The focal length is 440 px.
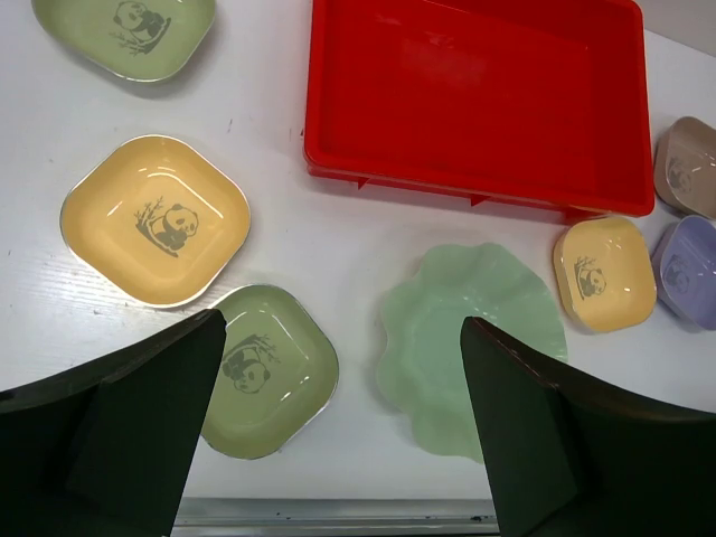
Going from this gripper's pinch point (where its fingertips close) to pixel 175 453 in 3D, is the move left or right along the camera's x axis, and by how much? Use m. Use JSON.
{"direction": "left", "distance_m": 0.041}

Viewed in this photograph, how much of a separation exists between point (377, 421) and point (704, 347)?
1.686 feet

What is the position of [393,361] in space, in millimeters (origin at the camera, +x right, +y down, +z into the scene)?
(38, 97, 479)

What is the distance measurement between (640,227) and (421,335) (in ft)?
1.256

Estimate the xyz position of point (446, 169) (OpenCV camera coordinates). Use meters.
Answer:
(0.108, -0.126, 0.536)

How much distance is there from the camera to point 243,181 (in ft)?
1.513

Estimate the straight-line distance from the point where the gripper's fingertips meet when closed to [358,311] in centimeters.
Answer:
33.2

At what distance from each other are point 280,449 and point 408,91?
43.2 cm

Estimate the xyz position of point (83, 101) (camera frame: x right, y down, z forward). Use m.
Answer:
(-0.268, -0.167, 0.424)

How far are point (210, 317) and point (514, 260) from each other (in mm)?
408

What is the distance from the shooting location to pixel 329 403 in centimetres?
45.8

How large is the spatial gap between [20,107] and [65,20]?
3.72 inches

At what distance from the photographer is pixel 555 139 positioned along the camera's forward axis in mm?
593

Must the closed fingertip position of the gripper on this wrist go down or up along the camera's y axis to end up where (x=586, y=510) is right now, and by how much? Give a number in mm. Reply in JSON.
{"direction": "down", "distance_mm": 22}

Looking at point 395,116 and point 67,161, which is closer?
point 67,161

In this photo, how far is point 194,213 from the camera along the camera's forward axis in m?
0.441

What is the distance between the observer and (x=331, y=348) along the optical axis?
1.409 ft

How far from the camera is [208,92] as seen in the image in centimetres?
46.2

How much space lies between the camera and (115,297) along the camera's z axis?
0.411 meters

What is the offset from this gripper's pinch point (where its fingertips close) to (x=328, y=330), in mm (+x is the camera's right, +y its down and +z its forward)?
(-25, 45, 318)

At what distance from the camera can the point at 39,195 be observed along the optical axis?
1.320 ft

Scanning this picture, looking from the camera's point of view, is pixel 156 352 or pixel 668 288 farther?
pixel 668 288

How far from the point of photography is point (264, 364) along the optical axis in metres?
0.442

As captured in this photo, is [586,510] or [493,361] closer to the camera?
[586,510]

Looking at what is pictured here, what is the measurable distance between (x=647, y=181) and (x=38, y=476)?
63.5 cm

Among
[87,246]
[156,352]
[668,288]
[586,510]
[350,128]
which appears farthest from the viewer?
[668,288]

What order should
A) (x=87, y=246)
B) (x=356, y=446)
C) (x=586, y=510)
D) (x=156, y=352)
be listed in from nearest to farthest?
1. (x=586, y=510)
2. (x=156, y=352)
3. (x=87, y=246)
4. (x=356, y=446)
